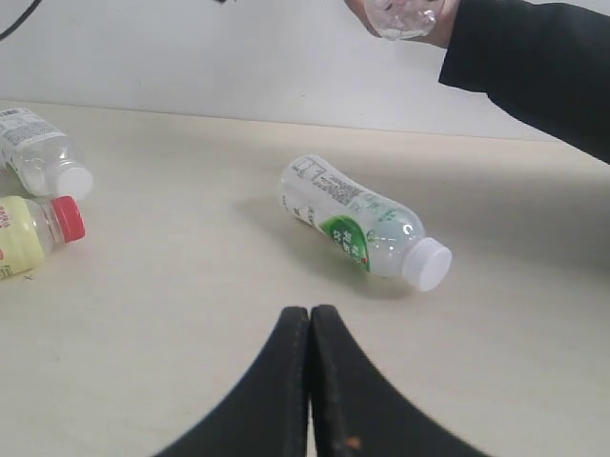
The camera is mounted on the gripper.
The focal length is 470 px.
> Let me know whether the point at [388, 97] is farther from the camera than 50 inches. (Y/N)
N
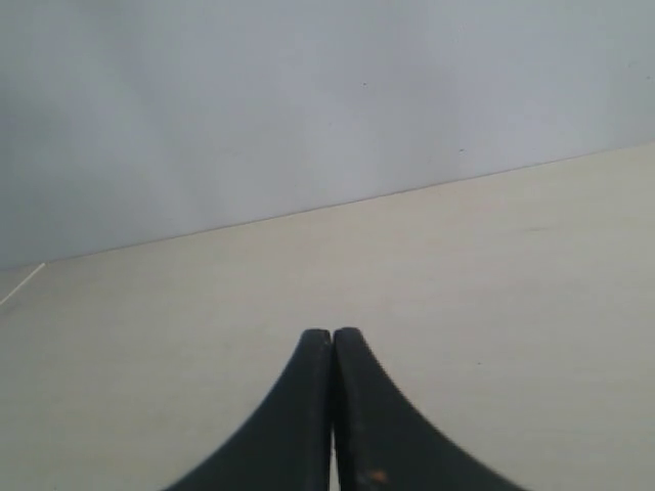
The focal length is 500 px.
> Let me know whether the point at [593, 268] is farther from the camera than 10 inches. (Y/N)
Y
